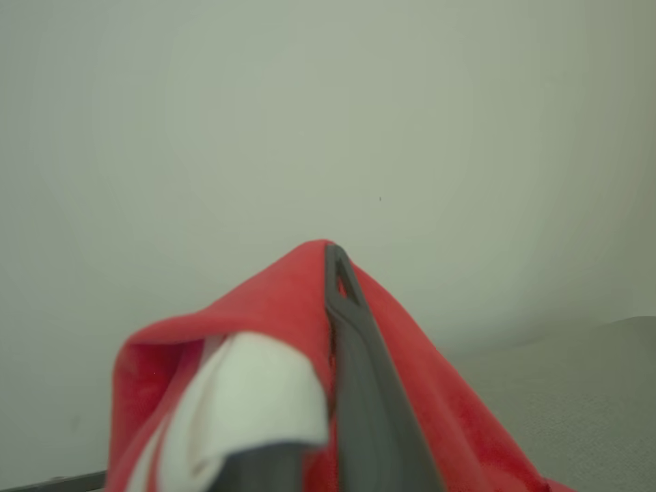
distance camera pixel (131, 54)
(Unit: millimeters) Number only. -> 452
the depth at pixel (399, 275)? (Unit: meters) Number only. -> 0.784
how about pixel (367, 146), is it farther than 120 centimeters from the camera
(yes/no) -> no
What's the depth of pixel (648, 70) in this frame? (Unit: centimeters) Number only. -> 70.7
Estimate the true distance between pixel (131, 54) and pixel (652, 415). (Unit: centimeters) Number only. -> 87.2
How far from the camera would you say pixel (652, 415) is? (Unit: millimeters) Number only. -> 468
